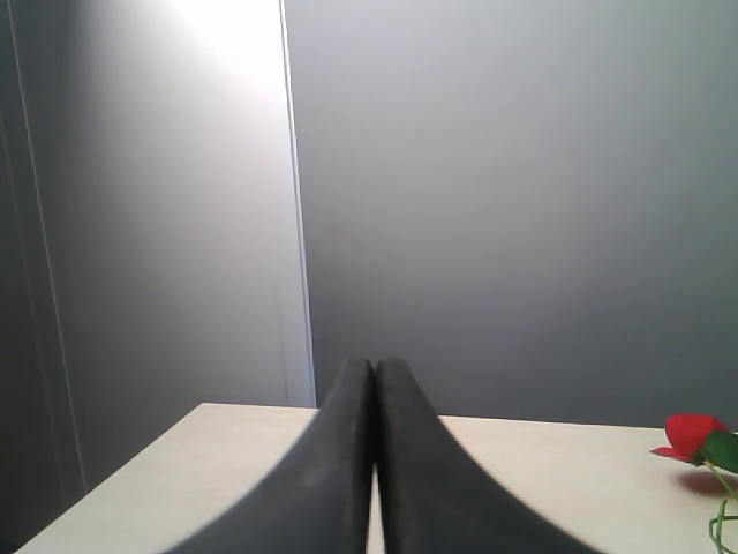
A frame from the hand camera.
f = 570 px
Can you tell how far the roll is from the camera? I don't see any roll in this image.
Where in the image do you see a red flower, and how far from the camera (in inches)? (692,436), 21.9 in
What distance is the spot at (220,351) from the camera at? Around 39.3 in.
